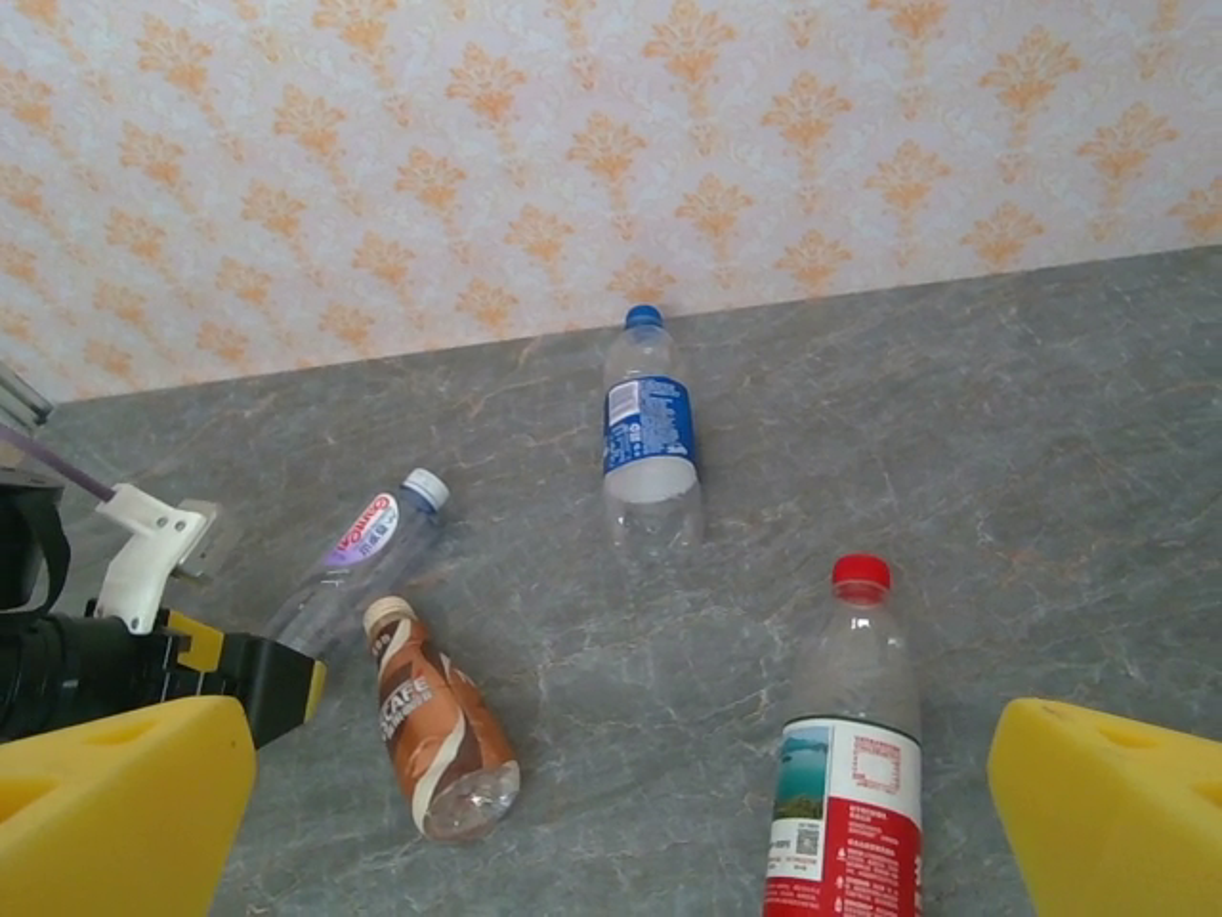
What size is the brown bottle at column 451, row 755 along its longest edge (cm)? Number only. 16.2
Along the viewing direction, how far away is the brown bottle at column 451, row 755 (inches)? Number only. 15.2
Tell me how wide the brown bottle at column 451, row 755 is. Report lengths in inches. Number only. 2.2
